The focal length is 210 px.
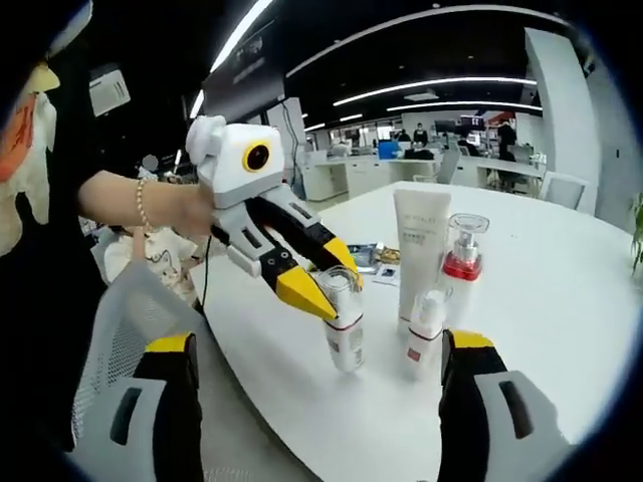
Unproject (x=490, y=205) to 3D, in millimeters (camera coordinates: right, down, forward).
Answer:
(650, -138, 600)

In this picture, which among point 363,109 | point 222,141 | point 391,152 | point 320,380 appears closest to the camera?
point 222,141

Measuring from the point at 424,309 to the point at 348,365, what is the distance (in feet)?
0.307

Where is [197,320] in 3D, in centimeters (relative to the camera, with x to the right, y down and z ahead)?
(-22.0, 14.4, 32.3)

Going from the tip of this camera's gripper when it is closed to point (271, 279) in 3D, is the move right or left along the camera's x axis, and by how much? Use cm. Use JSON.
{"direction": "left", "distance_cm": 4.5}

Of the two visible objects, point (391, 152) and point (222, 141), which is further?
point (391, 152)

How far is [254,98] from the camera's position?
615 millimetres

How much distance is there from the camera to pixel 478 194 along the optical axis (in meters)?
0.739

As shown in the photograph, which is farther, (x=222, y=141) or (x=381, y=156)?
(x=381, y=156)

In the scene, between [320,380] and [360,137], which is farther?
[360,137]

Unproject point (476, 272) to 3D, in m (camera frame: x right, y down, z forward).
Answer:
(0.139, 0.027, 0.148)

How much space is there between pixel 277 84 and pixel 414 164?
7.898ft

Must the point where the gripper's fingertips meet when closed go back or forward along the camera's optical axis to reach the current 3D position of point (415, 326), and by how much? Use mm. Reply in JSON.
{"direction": "forward", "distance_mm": 32}

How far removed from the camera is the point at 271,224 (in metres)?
0.210

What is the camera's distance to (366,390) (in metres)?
0.191

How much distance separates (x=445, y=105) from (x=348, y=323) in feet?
21.479

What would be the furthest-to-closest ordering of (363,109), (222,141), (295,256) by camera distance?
(363,109)
(295,256)
(222,141)

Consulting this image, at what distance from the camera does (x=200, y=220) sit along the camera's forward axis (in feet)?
0.659

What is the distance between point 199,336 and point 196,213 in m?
0.223

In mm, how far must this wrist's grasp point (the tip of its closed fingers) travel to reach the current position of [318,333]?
179

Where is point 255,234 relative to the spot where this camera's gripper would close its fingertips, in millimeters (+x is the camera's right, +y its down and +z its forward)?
(-62, -61, 41)

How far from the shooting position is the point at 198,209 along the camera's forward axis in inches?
7.64

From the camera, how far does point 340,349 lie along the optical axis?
0.563 feet

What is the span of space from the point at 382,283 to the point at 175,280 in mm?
810

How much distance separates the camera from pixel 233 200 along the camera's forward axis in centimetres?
17.3

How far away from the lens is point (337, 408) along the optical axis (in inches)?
6.92

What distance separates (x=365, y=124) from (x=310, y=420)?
240.90 inches
